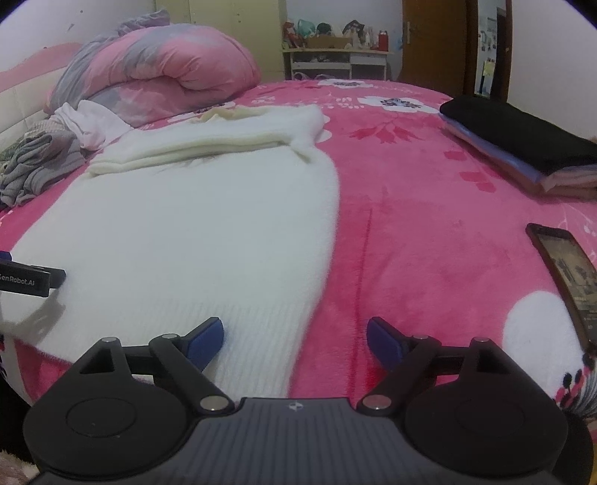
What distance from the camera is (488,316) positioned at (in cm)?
14.4

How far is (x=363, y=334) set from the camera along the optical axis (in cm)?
14.7

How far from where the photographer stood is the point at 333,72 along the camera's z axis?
1.78m

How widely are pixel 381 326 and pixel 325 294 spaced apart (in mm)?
59

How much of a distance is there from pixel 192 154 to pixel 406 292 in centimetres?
35.5

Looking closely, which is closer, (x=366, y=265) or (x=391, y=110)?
(x=366, y=265)

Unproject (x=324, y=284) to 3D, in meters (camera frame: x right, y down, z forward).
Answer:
(0.017, 0.017, 0.171)

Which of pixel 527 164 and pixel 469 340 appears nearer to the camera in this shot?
pixel 469 340

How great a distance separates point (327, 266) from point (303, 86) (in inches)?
37.51

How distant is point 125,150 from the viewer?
41.5 cm

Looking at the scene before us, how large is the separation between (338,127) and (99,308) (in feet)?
1.54

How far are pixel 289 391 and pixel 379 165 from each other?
0.29m

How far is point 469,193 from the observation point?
26.8 cm

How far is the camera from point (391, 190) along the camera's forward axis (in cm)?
27.2

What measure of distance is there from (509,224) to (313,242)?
0.21 metres

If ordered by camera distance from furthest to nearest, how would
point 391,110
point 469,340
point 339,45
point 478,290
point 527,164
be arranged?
point 339,45
point 391,110
point 527,164
point 478,290
point 469,340

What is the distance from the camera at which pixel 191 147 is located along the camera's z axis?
373 mm

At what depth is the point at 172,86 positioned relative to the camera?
2.201ft

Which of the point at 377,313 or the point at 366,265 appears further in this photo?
the point at 366,265

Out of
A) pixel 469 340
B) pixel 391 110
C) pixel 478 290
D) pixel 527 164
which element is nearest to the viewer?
pixel 469 340

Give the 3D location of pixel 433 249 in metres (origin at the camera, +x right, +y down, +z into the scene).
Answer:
(0.105, -0.006, 0.196)

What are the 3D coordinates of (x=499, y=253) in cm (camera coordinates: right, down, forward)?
(17.0, -0.3, 18.9)

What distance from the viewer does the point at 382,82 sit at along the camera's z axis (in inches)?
41.48
